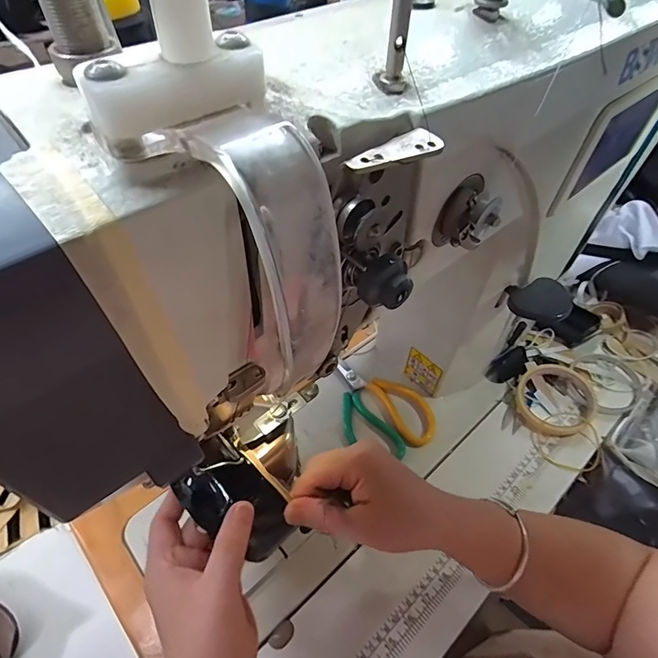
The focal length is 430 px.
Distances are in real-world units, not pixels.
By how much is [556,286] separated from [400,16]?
321 mm

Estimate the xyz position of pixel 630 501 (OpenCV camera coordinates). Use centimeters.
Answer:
(38.7, 22.2, 55.3)

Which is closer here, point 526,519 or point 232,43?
point 232,43

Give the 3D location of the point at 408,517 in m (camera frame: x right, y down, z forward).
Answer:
(0.056, 0.132, 0.301)

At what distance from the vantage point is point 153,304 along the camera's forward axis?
0.131m

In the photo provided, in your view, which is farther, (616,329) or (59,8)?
(616,329)

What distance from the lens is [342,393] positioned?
54.4cm

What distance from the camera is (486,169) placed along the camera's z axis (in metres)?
0.217

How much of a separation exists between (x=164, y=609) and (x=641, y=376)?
59.3 centimetres

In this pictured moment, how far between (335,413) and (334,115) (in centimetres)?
42.1

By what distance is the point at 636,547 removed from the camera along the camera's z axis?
0.349 m

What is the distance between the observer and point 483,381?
56.9cm

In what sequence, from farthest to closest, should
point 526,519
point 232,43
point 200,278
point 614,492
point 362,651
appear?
point 614,492 → point 362,651 → point 526,519 → point 200,278 → point 232,43

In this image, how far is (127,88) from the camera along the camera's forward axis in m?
0.103

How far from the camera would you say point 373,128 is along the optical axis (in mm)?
156

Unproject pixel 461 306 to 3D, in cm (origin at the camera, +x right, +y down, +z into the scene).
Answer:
(13.7, -2.4, 44.3)

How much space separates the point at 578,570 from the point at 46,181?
40.0 cm

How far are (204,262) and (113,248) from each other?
0.029m

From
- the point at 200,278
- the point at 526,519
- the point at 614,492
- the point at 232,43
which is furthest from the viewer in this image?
the point at 614,492

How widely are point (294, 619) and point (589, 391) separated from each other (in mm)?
423

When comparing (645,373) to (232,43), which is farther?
(645,373)

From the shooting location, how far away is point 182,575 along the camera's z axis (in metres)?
0.274

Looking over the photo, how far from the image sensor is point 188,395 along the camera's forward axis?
168mm
